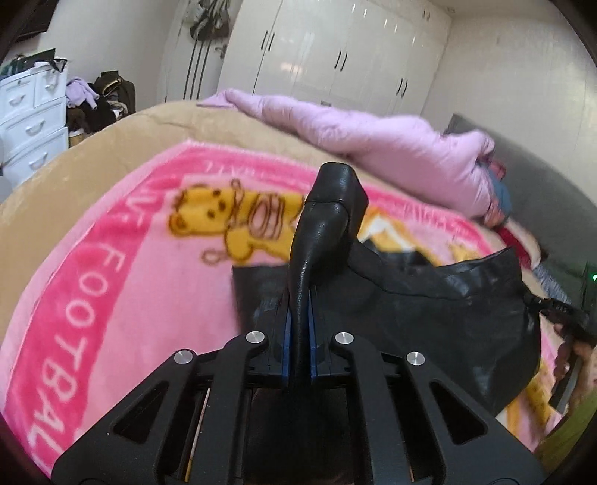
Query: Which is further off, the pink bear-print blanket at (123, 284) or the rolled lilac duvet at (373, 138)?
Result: the rolled lilac duvet
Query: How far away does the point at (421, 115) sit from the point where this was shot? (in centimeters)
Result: about 231.9 centimeters
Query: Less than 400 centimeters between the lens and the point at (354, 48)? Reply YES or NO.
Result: YES
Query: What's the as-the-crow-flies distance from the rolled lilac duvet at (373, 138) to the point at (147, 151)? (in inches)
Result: about 28.8 inches
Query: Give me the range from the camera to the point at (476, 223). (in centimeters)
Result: about 90.1 centimeters
